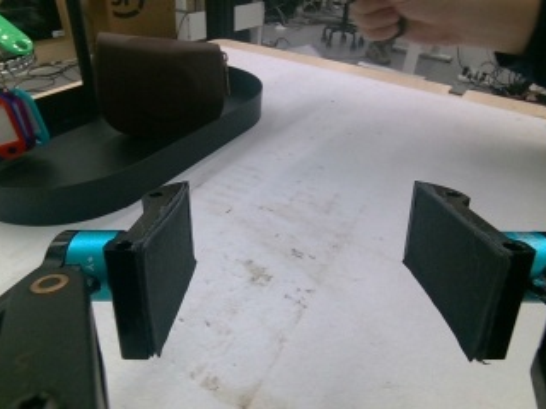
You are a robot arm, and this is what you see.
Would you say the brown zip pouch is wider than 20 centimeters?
nope
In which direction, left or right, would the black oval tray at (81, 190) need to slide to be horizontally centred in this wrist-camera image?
right
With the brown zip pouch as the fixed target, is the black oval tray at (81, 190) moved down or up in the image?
up
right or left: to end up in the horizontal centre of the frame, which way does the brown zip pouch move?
right
